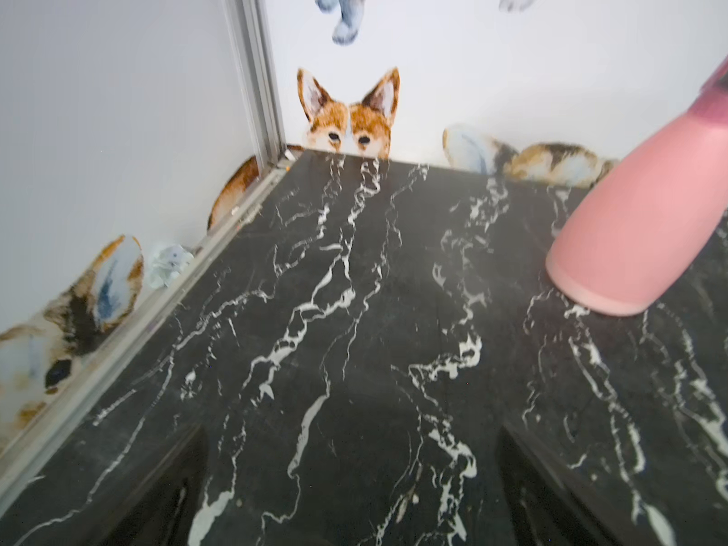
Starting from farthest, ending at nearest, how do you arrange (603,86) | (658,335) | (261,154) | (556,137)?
(261,154) > (556,137) > (603,86) > (658,335)

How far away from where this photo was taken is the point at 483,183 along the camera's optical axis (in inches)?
15.19

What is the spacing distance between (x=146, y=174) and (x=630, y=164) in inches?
16.09

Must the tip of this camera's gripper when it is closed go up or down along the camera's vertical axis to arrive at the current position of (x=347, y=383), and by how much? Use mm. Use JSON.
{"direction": "down", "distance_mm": 23}

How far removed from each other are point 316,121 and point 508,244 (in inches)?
11.64

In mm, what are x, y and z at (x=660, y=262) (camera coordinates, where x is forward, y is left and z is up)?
(218, -204, 7)

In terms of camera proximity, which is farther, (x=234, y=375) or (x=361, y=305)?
(x=361, y=305)

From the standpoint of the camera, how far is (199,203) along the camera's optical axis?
36.4 centimetres

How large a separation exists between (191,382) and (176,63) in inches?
11.95

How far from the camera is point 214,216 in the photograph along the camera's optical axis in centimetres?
38.9

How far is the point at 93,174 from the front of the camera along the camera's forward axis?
0.826ft

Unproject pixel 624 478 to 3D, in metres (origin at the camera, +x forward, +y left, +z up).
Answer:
(0.181, -0.147, -0.109)

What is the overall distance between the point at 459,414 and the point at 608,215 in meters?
0.170

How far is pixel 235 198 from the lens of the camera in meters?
0.426

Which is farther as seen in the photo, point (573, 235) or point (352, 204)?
point (352, 204)

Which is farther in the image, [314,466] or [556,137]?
[556,137]

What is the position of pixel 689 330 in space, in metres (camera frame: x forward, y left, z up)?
(0.246, -0.252, -0.042)

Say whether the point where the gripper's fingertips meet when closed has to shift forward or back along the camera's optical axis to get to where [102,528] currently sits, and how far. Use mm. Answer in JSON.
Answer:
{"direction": "back", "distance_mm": 39}

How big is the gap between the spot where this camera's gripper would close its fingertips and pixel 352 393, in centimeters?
11.5

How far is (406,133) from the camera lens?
0.409 m

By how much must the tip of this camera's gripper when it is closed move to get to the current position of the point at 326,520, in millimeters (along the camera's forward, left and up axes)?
(67, 17, -74)

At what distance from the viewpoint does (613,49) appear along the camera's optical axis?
310 millimetres

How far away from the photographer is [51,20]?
208 millimetres

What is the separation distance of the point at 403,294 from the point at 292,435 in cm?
13.4

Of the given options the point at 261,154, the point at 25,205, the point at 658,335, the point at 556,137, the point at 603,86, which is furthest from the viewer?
the point at 261,154

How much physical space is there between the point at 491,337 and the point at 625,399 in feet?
0.287

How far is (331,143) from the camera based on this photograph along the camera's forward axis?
44.2cm
